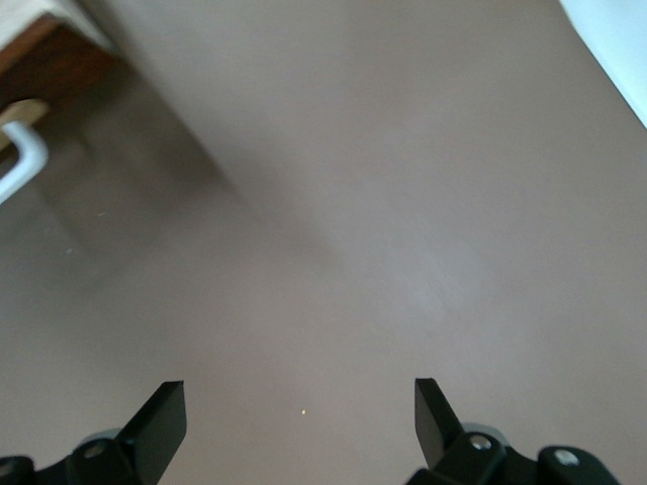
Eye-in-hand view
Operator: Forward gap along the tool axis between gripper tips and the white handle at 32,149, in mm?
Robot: 187
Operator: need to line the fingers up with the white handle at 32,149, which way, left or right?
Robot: left
